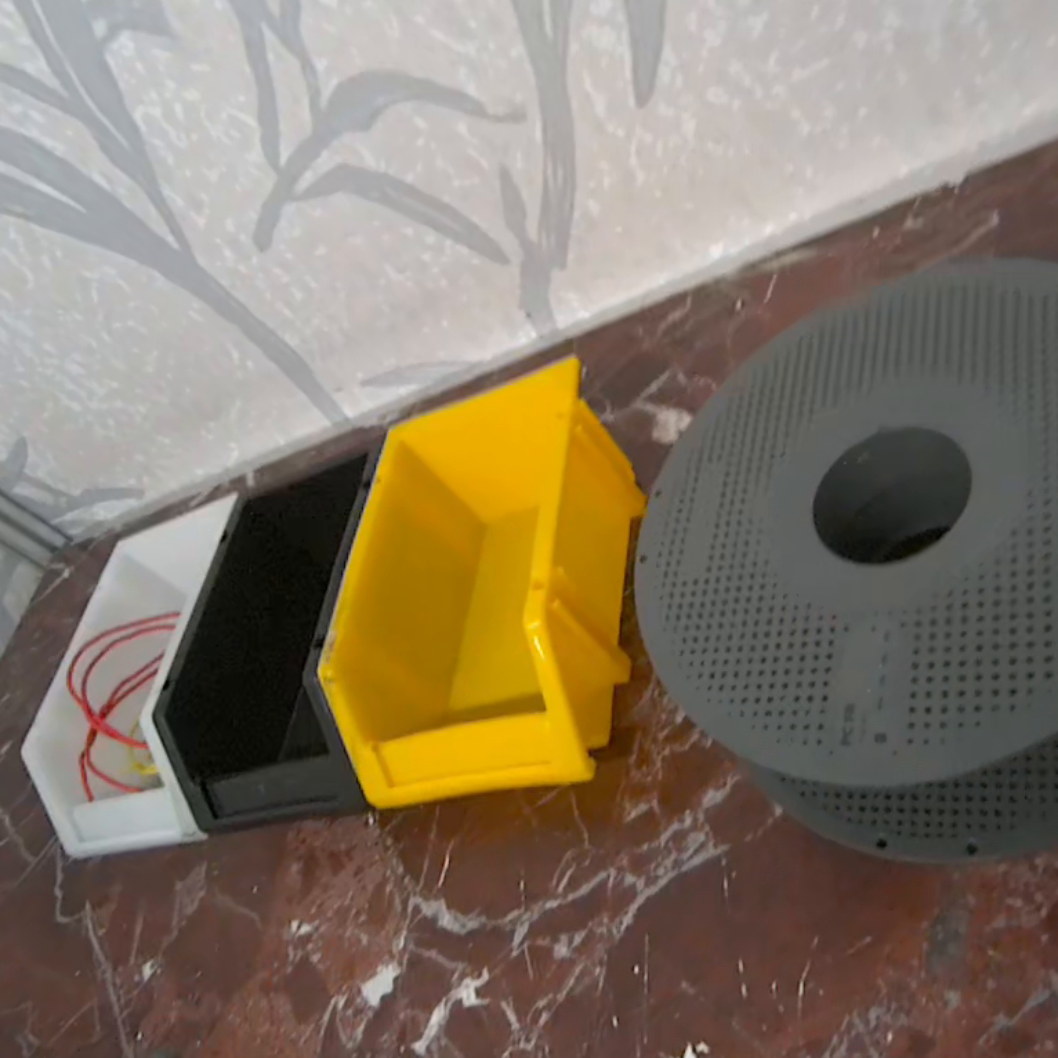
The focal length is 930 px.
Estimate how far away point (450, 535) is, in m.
0.51
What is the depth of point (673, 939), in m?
0.35
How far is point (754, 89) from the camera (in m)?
0.51
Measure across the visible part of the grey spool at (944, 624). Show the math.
Real span: about 20.7 cm
Opposite edges: (914, 274), (965, 860)
Span in pixels = sqrt((965 - 914)^2 + (860 - 274)^2) = 588 px
